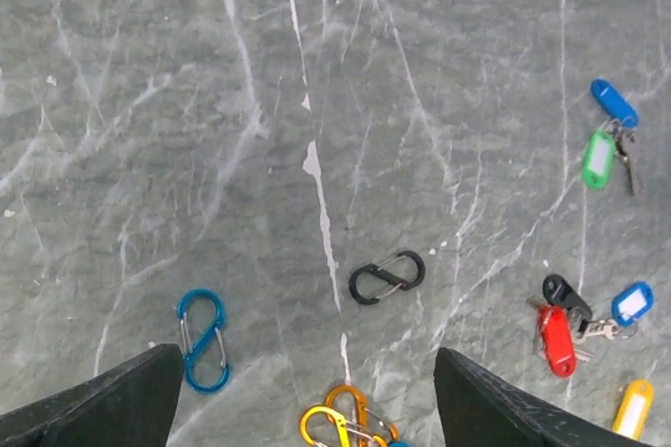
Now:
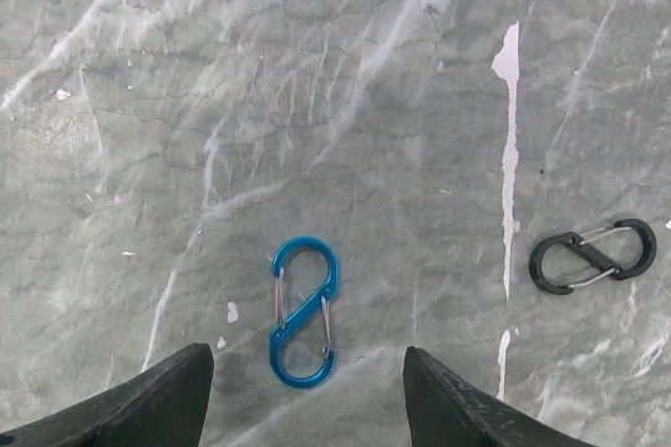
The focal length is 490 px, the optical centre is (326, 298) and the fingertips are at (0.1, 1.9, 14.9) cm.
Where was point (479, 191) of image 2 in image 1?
[309, 245]
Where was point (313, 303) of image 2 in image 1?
[209, 333]
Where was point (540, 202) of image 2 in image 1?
[349, 248]
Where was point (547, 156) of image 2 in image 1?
[347, 218]
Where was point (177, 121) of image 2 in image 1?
[96, 223]
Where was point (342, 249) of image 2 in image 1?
[224, 295]
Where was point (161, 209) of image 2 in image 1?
[91, 284]
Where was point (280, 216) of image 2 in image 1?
[178, 278]
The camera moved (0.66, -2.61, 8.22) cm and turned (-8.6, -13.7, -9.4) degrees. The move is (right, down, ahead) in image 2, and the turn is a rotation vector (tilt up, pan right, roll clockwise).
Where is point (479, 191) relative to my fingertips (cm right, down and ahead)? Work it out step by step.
In image 1: (309, 245)
Lens distortion: small
Without the rotation = (309, 245) rotated by (8.6, 13.7, 9.4) degrees = (444, 174)
Parallax in x = 444 − 479 = -35 px
Pixels from centre = 444 − 326 = 118 px
Depth = (focal length × move right − pixels from centre × move ahead) ÷ parallax = (490 × 0.66 − 118 × 8.22) ÷ (-35) = (323.4 − 969.96) ÷ (-35) = -646.56 ÷ (-35) = 18.5 cm
Right of the camera = (x − centre x) × depth ÷ focal length = (479 − 326) × 18.5 ÷ 490 = 5.8 cm
Down from the camera = (y − centre y) × depth ÷ focal length = (191 − 298) × 18.5 ÷ 490 = -4.0 cm
Offset = (right, down, depth) − fingertips = (5.8, -4.0, 18.5) − (0.1, 1.9, 14.9) = (5.7, -5.9, 3.6) cm
Between the fingers? no
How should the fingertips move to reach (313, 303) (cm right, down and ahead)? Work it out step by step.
In image 1: (209, 333)
Lens distortion: small
Without the rotation = (209, 333) rotated by (8.6, 13.7, 9.4) degrees = (330, 250)
Parallax in y = 250 − 303 = -53 px
Pixels from centre = 250 − 298 = -48 px
Depth = (focal length × move down − pixels from centre × move ahead) ÷ parallax = (490 × (-2.61) − (-48) × 8.22) ÷ (-53) = (-1278.9 − (-394.56)) ÷ (-53) = -884.34 ÷ (-53) = 16.7 cm
Right of the camera = (x − centre x) × depth ÷ focal length = (313 − 326) × 16.7 ÷ 490 = -0.4 cm
Down from the camera = (y − centre y) × depth ÷ focal length = (303 − 298) × 16.7 ÷ 490 = 0.2 cm
Offset = (right, down, depth) − fingertips = (-0.4, 0.2, 16.7) − (0.1, 1.9, 14.9) = (-0.5, -1.7, 1.8) cm
Between the fingers? no
